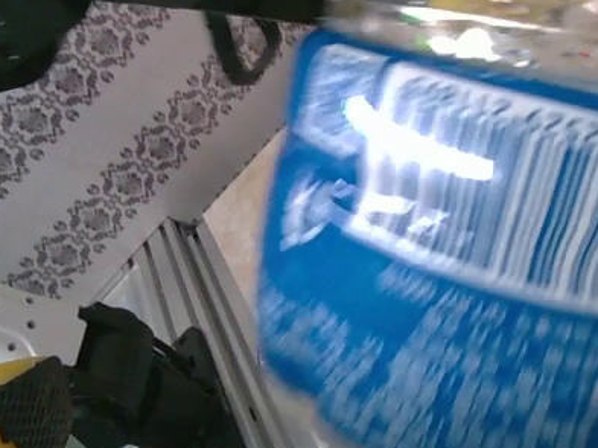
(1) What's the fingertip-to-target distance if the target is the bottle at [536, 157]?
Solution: 5 cm
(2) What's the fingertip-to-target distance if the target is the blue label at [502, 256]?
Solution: 5 cm
